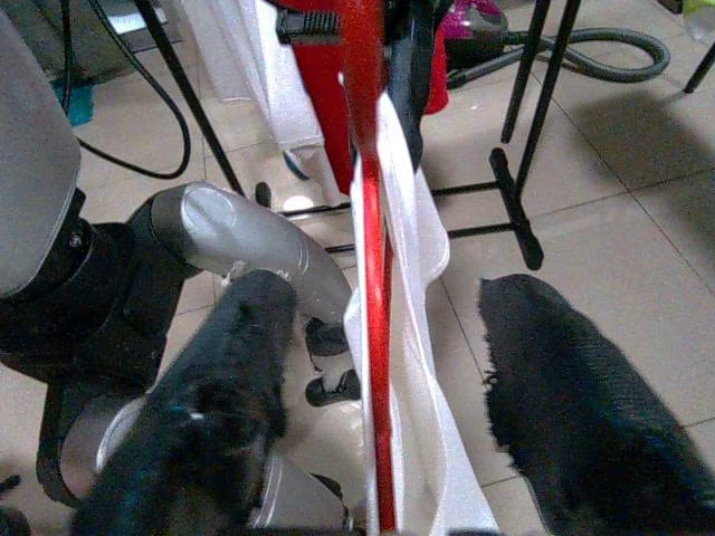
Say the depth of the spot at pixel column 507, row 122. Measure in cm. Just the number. 120.8
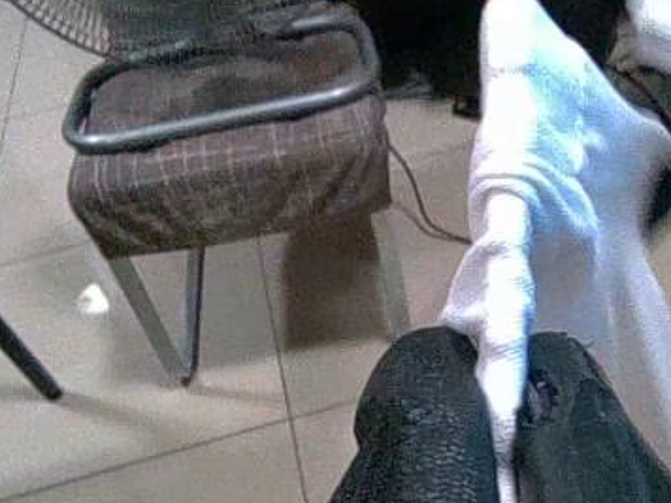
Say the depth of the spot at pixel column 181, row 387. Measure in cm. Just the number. 129.0
